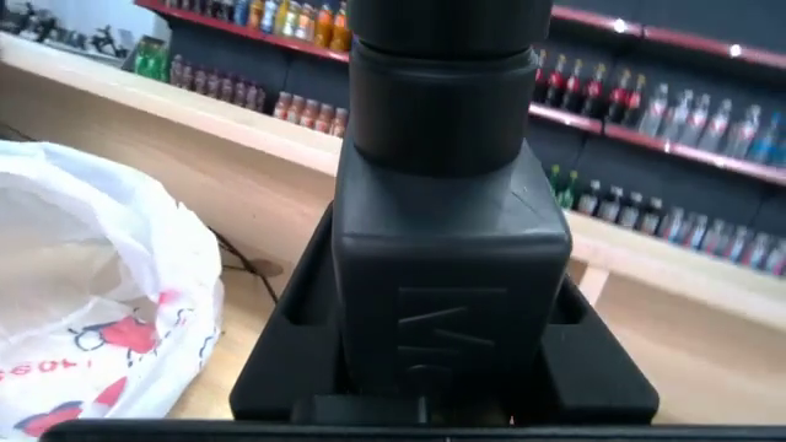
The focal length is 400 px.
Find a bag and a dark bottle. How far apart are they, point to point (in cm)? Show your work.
Bag: at (113, 290), depth ~ 35.5 cm
Dark bottle: at (618, 98), depth ~ 163.9 cm
Difference in the image plane ~ 131.5 cm
Depth difference = 163.9 - 35.5 = 128.4 cm
Distance = sqrt(difference in the image plane**2 + depth difference**2) = sqrt(131.5**2 + 128.4**2) = 183.8 cm
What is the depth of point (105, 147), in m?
0.586
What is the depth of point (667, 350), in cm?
40.1
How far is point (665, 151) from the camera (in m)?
1.614
